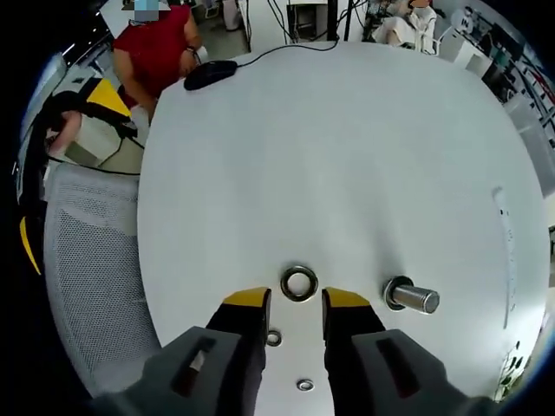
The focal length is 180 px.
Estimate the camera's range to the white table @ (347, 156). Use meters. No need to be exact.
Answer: 0.20 meters
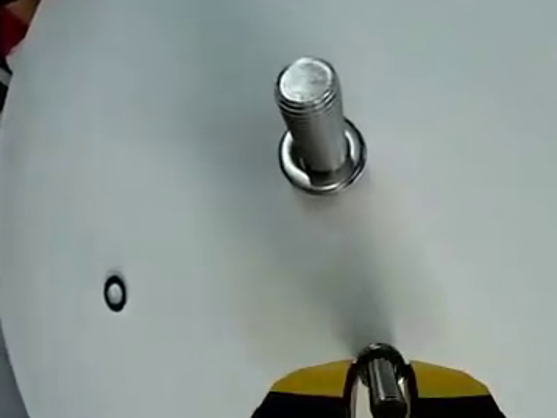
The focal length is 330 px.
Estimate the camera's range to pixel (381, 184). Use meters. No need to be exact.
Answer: 0.14 meters
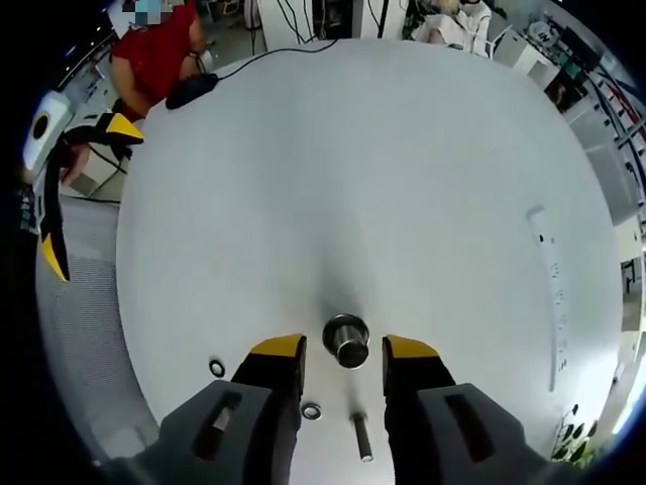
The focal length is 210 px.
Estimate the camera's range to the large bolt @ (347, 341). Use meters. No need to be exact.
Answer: 0.11 meters
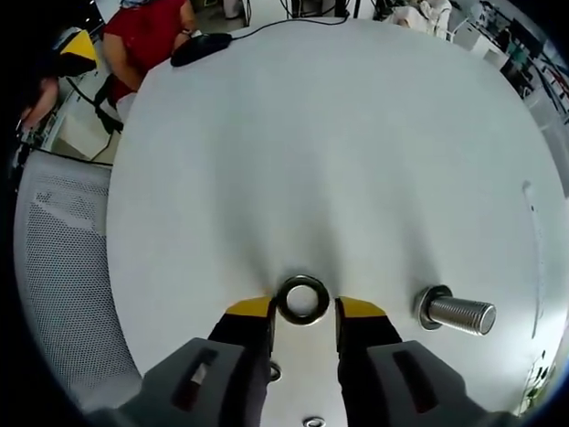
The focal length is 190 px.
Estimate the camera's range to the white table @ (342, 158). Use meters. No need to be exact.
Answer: 0.15 meters
